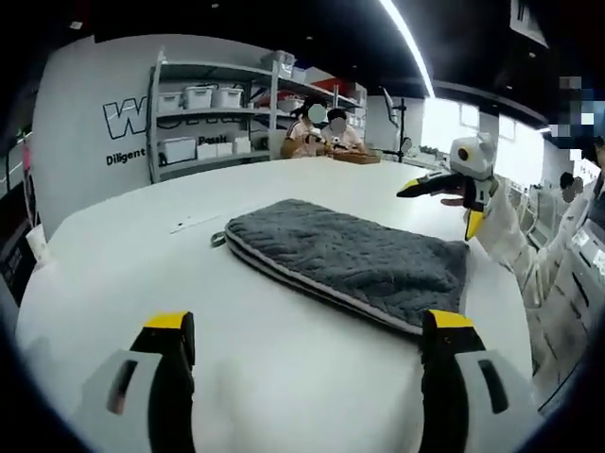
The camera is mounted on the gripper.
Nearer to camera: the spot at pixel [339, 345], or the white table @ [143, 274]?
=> the spot at pixel [339, 345]
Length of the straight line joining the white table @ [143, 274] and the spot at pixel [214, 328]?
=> ~0.15m
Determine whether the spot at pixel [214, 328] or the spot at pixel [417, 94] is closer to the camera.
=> the spot at pixel [214, 328]
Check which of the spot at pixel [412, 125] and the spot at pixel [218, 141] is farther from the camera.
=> the spot at pixel [412, 125]
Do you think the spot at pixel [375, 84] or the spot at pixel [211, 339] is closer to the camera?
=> the spot at pixel [211, 339]
